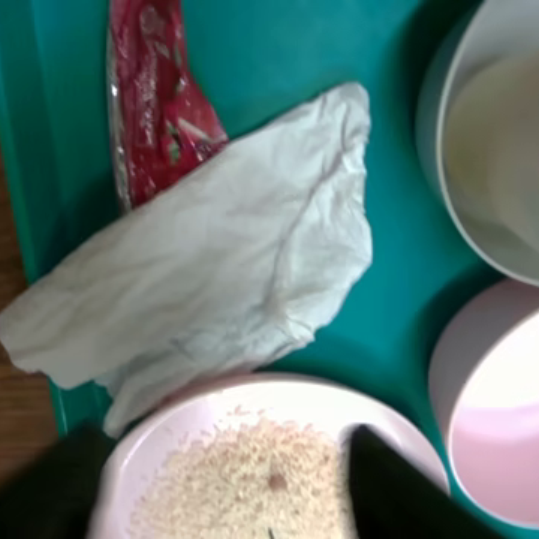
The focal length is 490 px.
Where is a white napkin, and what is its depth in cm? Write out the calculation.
Pixel: (201, 289)
Endpoints: (58, 385), (365, 179)
Size in pixels = sqrt((365 - 58)**2 + (385 - 179)**2) = 370 px
Real size ~ 15.2 cm
Distance = focal length * real size / size in pixels = 490 * 15.2 / 370 = 20.1 cm
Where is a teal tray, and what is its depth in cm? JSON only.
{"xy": [277, 50], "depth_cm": 18.7}
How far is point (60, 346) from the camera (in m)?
0.197
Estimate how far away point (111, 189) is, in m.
0.202
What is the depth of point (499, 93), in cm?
14.3
